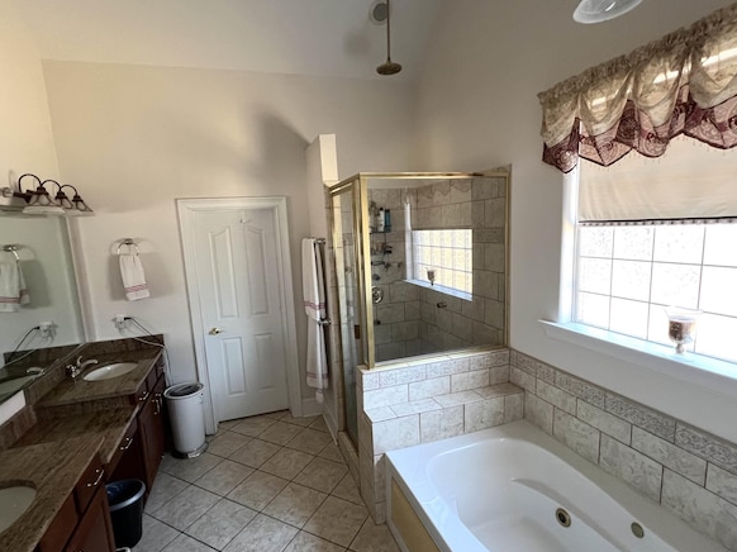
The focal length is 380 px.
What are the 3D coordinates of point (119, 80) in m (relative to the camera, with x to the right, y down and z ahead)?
(-1.91, -1.49, 2.89)

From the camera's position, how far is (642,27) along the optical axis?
65.4 inches

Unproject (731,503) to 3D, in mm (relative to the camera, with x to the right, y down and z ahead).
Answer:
(1407, 885, 1508)

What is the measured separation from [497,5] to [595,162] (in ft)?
4.31

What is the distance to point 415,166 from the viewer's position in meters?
3.68

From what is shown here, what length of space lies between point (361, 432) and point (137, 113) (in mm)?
2931

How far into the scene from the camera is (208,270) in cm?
335

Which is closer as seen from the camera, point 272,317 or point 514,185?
point 514,185

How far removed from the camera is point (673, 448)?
169 cm

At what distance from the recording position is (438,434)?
7.70ft

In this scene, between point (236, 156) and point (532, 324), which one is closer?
point (532, 324)

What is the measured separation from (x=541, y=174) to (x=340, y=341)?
72.3 inches

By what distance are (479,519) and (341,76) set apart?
3.49 m

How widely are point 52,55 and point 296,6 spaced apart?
5.93ft

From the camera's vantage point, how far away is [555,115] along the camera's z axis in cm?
204

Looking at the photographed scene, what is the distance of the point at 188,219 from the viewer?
125 inches

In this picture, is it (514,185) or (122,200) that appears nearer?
(514,185)

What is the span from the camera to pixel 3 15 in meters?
2.31

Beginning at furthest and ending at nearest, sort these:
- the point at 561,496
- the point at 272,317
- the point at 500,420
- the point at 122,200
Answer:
the point at 272,317
the point at 122,200
the point at 500,420
the point at 561,496

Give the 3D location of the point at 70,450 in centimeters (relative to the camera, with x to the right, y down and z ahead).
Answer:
(-134, 78, 166)

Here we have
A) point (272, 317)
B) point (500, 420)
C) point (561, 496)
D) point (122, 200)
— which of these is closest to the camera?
point (561, 496)

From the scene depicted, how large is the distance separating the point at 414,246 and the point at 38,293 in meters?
2.72

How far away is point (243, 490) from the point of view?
264cm
